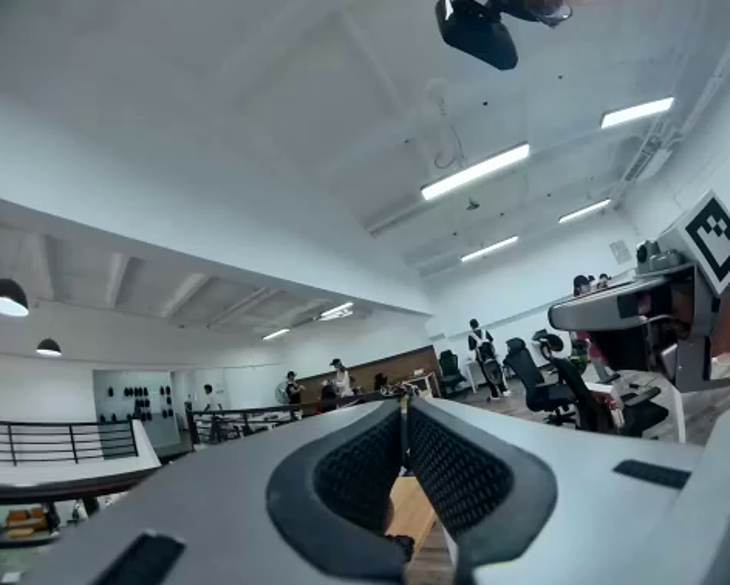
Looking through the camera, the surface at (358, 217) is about 155.5 inches away.
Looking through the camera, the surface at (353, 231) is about 144.6 inches away.
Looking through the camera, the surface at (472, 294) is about 232.0 inches away.
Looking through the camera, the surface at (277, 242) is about 86.0 inches away.
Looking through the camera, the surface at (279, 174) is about 97.8 inches away.
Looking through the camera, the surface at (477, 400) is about 183.3 inches away.
